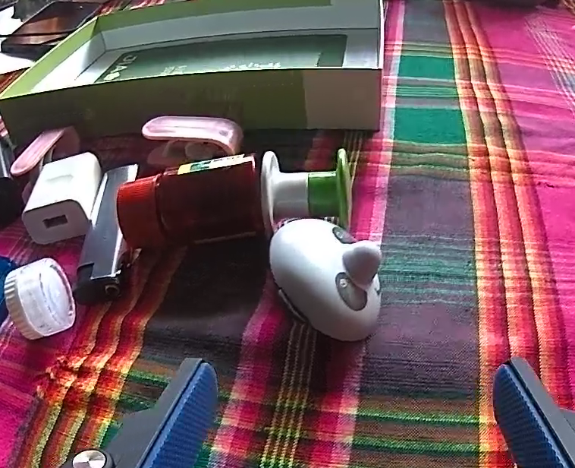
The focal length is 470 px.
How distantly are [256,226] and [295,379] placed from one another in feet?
0.190

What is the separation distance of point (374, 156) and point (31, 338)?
0.167 m

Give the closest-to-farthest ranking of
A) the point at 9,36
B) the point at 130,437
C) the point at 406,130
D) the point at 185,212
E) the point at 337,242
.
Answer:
the point at 130,437, the point at 337,242, the point at 185,212, the point at 406,130, the point at 9,36

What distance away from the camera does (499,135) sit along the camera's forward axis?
0.217 metres

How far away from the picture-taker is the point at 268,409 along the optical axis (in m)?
0.133

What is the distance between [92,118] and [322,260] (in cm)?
18.4

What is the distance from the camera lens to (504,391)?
0.325ft

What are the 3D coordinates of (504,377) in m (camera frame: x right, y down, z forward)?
(0.051, 0.034, 0.099)

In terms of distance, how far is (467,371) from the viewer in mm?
131

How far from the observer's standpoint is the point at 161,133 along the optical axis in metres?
0.209

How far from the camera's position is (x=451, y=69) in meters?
0.276

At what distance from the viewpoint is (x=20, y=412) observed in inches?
5.44

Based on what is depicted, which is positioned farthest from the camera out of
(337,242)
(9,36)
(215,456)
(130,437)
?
(9,36)

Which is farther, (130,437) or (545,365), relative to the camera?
(545,365)

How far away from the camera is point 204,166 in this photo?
0.170m

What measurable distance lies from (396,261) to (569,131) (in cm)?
13.9

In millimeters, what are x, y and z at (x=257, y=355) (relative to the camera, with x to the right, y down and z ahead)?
(-10, 39, 146)

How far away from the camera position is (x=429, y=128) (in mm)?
226

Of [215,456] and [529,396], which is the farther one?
[215,456]

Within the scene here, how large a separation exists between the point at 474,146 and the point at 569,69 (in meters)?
0.144

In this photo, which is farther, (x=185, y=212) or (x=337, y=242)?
(x=185, y=212)

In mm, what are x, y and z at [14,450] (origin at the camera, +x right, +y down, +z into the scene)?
(-96, 71, 128)

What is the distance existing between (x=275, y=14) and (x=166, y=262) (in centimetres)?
23.5
